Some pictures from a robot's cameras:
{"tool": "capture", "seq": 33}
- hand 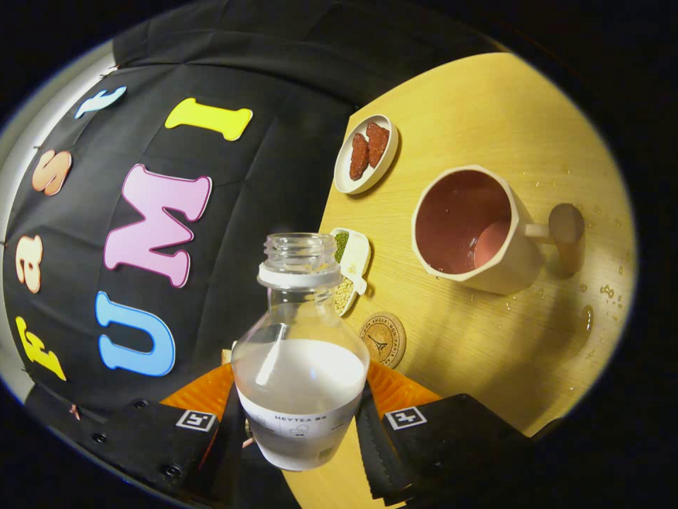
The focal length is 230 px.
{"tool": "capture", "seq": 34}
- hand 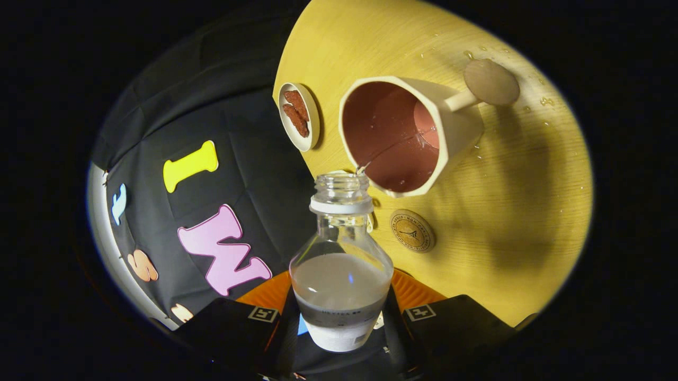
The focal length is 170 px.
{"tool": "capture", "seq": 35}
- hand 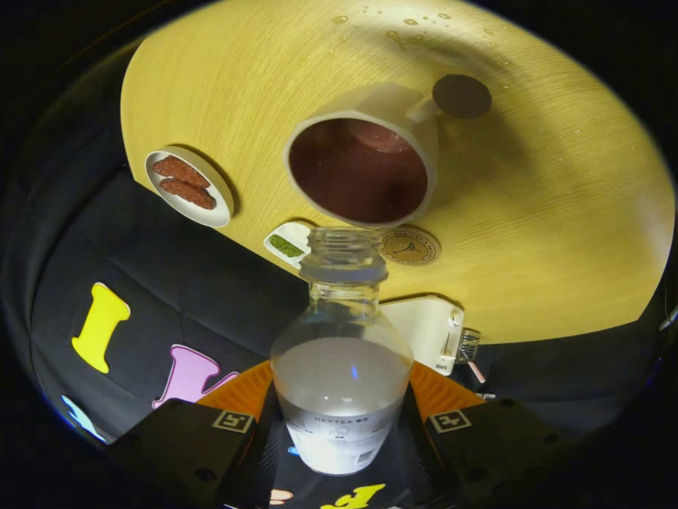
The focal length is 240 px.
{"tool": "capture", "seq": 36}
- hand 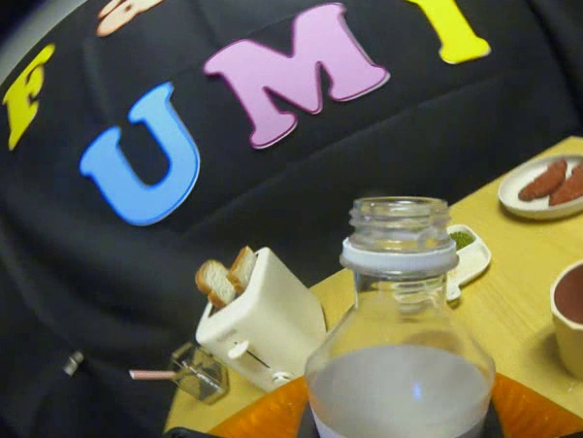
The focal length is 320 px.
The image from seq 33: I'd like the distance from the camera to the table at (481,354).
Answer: That's 0.161 metres.
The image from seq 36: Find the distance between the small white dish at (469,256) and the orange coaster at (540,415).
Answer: My estimate is 0.389 metres.
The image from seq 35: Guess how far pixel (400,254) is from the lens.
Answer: It's roughly 0.343 metres from the lens.
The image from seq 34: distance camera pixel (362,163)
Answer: About 0.132 metres.
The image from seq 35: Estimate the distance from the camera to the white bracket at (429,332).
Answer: Approximately 0.358 metres.
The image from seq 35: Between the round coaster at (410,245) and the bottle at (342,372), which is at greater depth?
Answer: The round coaster is the farther one.
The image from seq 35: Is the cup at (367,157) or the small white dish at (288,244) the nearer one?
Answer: The cup is in front.
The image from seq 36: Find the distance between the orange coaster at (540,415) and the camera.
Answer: Maybe 0.062 metres.
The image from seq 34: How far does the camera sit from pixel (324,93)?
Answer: 0.271 metres, roughly.
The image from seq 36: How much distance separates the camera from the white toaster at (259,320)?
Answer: The depth is 0.362 metres.
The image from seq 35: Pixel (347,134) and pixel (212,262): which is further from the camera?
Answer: Pixel (212,262) is the more distant one.
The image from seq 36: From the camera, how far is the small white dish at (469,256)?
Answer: Maybe 0.408 metres.
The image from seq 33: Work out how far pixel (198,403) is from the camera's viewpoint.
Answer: Estimated at 0.067 metres.
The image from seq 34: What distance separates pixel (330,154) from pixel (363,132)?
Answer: roughly 0.276 metres
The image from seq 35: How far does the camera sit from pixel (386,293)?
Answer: Approximately 0.505 metres.
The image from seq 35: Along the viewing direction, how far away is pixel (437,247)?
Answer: Roughly 0.297 metres from the viewpoint.
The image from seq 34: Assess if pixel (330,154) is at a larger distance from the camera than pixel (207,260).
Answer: no
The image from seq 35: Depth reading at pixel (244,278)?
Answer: Estimated at 0.622 metres.
